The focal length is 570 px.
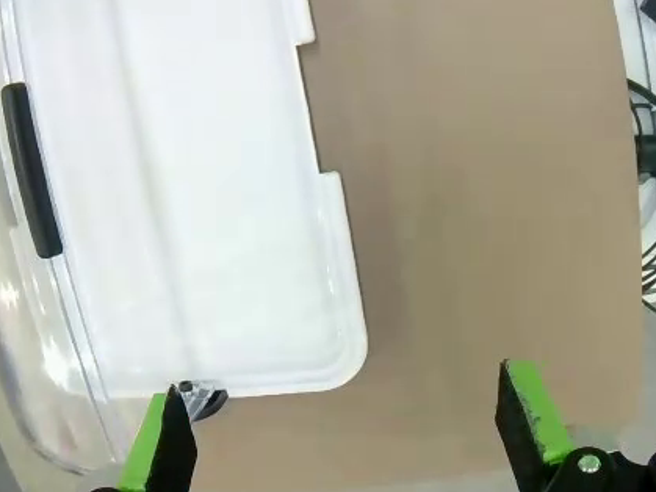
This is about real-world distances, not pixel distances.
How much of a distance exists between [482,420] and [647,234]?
273mm

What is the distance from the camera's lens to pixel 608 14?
393mm

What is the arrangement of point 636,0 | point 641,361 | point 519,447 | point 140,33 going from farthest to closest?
point 636,0, point 641,361, point 140,33, point 519,447

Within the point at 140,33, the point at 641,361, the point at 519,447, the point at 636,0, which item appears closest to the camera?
the point at 519,447

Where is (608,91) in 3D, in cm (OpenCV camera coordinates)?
(22.9, -12.2, 41.0)

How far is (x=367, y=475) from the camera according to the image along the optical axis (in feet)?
1.720

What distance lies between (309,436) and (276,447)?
1.38 inches

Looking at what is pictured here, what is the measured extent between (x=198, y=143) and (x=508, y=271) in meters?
0.276

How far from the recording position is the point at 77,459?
333 millimetres

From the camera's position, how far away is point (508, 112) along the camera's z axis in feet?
1.389

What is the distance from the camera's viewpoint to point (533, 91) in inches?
16.42

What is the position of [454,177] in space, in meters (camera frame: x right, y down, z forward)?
(0.101, -0.053, 0.441)

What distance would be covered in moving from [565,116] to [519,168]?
5.8cm

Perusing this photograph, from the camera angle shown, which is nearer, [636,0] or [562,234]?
[562,234]

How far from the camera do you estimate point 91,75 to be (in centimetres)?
43.8

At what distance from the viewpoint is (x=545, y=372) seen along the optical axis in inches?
18.92

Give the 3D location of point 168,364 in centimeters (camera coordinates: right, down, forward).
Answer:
(-14.4, 10.8, 49.5)

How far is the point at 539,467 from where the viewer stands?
103 mm

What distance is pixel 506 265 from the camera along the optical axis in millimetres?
457

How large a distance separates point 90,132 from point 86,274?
13.1cm

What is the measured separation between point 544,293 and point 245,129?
0.284m

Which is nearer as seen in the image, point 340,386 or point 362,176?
point 362,176
